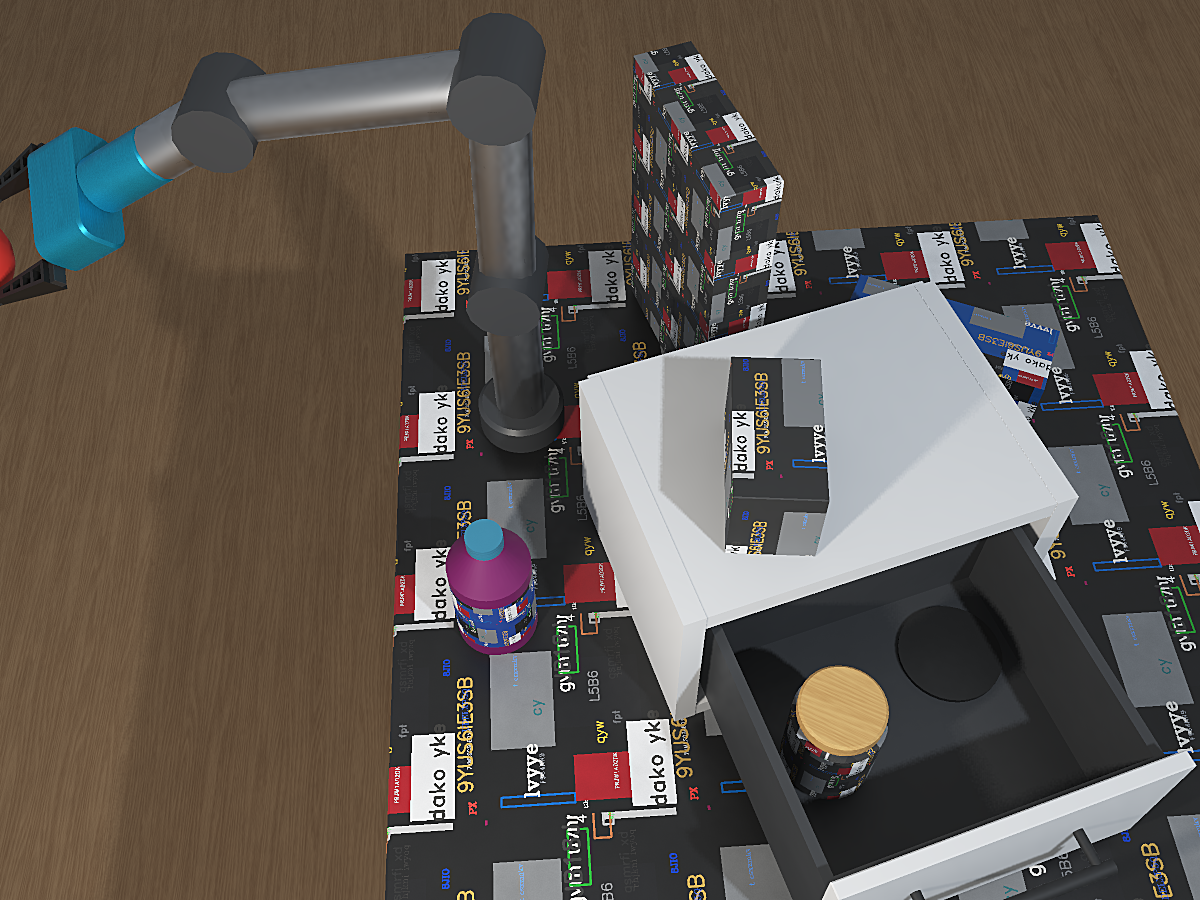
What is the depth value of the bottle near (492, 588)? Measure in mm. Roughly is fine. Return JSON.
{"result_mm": 985}
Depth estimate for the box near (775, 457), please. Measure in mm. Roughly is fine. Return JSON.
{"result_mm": 877}
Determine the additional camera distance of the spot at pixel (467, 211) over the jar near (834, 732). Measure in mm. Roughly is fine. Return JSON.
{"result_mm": 1649}
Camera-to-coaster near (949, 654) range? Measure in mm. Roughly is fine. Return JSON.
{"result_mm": 1037}
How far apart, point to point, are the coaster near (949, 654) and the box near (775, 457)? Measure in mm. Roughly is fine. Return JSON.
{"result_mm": 283}
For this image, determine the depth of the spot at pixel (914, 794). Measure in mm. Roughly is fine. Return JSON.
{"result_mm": 975}
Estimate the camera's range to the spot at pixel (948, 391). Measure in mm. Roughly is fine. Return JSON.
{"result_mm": 1004}
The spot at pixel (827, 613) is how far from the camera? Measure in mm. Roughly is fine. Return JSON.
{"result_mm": 1040}
